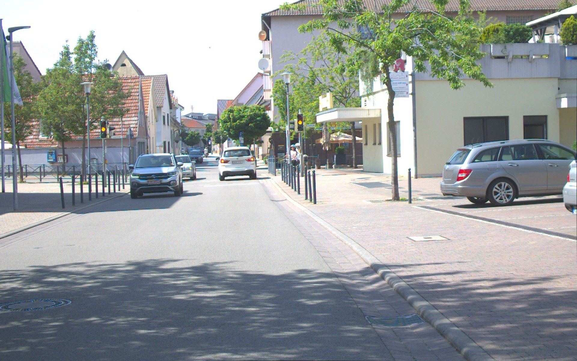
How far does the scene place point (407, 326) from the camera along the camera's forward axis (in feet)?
29.0

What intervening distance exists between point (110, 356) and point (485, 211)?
1473 cm

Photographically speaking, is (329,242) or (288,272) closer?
(288,272)

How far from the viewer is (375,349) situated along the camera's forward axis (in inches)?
303

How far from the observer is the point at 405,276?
11352mm

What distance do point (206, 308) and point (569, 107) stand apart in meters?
35.1

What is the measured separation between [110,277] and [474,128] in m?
31.5

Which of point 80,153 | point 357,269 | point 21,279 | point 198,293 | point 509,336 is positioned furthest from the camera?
point 80,153

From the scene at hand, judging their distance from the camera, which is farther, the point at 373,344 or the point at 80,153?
the point at 80,153

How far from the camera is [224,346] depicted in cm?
773

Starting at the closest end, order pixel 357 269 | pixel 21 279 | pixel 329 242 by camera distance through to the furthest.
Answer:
pixel 21 279 < pixel 357 269 < pixel 329 242

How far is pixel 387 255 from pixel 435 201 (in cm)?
1225

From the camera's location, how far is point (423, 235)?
15729 millimetres

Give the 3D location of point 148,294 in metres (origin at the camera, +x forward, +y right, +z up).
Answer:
(10.46, -1.41, -1.19)

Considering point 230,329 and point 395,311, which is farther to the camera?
point 395,311

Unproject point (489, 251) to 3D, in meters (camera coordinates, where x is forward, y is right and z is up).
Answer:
(13.61, 2.68, -0.97)

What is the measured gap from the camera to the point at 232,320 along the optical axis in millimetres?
8962

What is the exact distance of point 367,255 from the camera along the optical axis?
13887 mm

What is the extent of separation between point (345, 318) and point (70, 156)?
69.5m

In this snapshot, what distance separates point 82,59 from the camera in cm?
5335

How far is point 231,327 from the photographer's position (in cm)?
864

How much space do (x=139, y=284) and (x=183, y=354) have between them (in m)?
3.71

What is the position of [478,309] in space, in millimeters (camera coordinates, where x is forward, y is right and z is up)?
(9253, 1728, -1182)
